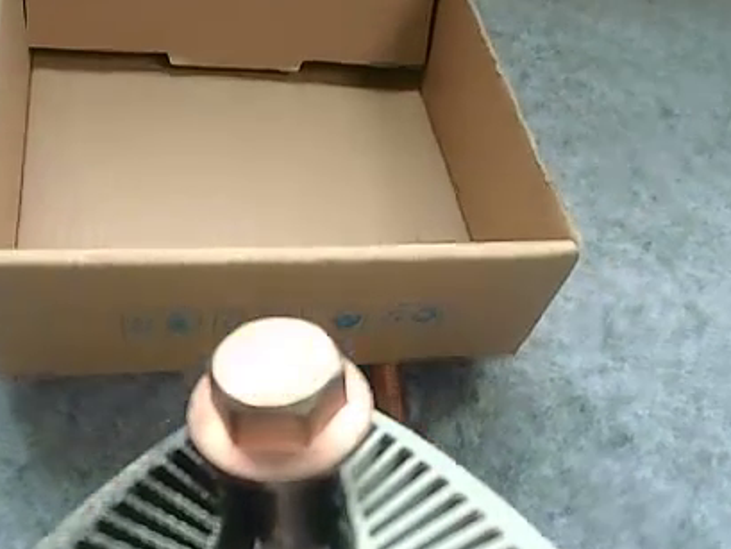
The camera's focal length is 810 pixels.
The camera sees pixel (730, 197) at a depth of 34.0 centimeters.
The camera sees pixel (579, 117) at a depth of 34.8 centimeters.
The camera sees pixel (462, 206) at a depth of 28.9 centimeters.
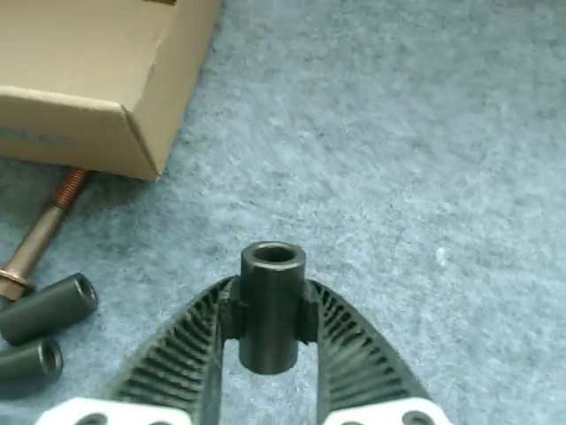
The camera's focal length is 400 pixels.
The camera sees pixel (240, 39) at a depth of 24.7 centimeters.
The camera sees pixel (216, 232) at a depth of 19.6 centimeters.
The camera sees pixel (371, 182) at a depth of 21.2 centimeters.
